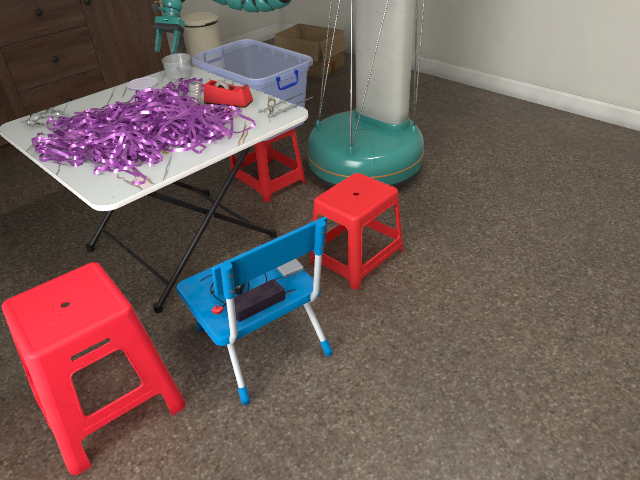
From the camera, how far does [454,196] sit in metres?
2.40

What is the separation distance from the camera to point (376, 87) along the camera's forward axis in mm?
2433

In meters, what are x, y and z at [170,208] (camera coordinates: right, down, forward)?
(-0.673, -0.142, 2.440)

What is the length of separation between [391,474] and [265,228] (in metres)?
1.10

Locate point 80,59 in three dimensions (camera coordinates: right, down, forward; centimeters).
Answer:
(-131.9, -99.4, 298.6)

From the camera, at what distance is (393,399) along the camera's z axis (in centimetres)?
157.2

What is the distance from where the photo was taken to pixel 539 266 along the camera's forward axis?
2002 mm

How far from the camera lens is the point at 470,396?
156.7cm

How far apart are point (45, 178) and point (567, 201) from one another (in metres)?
2.47

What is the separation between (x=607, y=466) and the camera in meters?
1.38

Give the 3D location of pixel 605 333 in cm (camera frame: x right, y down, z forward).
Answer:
(91.1, 29.8, 173.0)

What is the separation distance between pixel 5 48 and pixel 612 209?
115.99 inches

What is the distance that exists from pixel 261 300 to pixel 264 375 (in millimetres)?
284

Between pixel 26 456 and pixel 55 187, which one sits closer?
pixel 26 456

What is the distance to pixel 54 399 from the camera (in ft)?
4.30

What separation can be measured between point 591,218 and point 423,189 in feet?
2.30

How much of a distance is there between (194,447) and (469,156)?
1.89m

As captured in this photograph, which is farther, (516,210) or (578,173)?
(578,173)

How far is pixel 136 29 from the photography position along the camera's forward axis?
124.00 inches

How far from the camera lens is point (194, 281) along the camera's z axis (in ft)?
5.46

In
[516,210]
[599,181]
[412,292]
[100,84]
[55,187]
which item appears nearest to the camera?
[412,292]

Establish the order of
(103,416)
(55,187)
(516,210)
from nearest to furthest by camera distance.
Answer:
1. (103,416)
2. (516,210)
3. (55,187)
